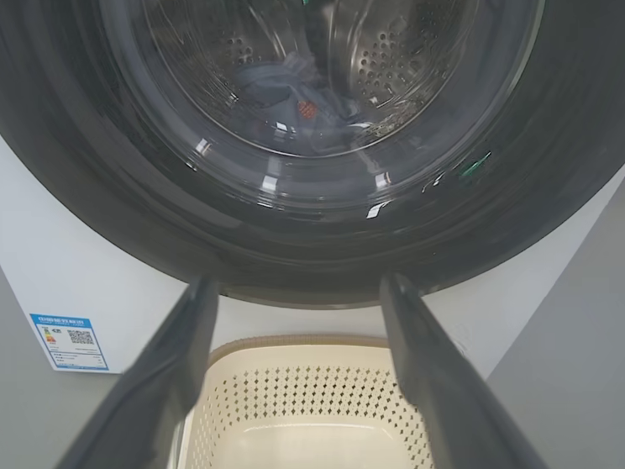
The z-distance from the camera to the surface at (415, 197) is 0.343 metres.
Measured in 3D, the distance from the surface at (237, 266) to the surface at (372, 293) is 0.123 metres.
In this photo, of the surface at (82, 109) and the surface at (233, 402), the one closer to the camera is the surface at (82, 109).
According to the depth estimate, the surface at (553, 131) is 0.282 metres from the camera.
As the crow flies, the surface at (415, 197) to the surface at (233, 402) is 0.322 metres.
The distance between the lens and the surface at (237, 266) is 0.354 metres.
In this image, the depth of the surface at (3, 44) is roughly 0.240 metres.
